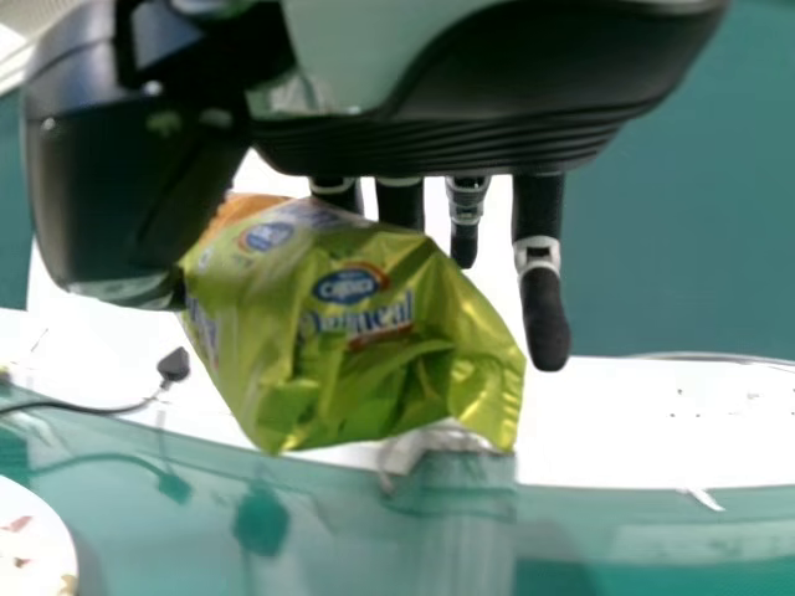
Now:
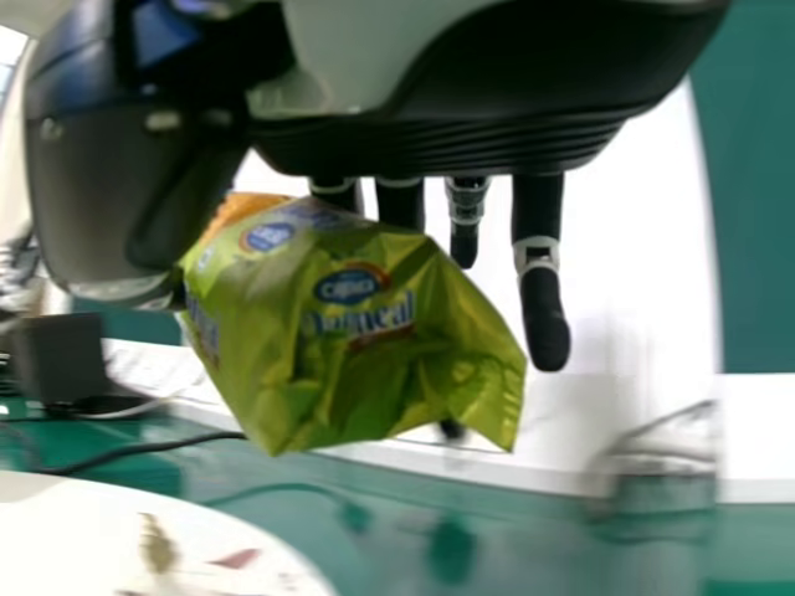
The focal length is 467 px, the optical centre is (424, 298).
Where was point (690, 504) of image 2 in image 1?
[497, 483]
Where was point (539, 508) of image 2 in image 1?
[346, 482]
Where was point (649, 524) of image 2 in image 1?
[448, 502]
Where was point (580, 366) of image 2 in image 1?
hidden
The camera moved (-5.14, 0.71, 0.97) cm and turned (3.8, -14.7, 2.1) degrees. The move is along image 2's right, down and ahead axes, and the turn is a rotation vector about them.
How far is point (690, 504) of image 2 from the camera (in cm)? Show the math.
In image 1: (497, 483)
Lens distortion: too large to triangulate
Estimated depth ≈ 29.7 cm
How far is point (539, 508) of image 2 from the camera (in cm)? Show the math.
In image 1: (346, 482)
Lens distortion: too large to triangulate
Estimated depth ≈ 31.6 cm
